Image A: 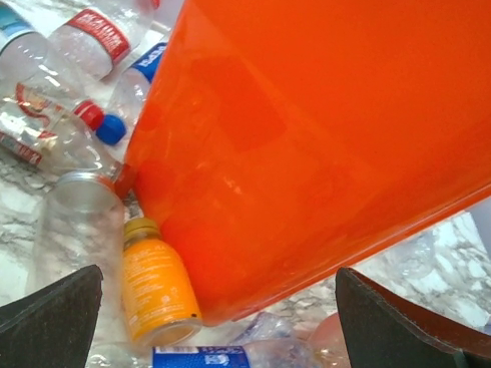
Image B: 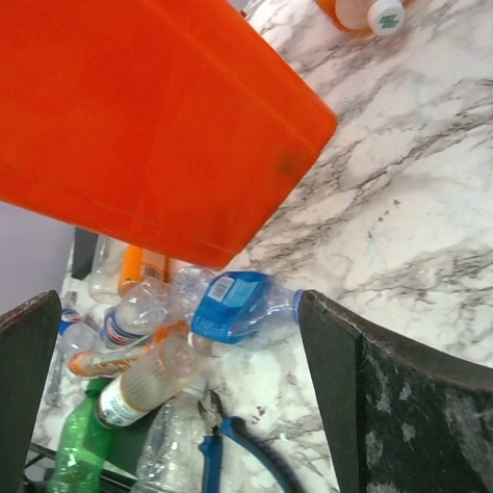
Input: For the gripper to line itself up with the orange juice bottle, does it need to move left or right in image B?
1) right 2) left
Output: 1
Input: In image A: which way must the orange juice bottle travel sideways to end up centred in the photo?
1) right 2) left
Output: 1
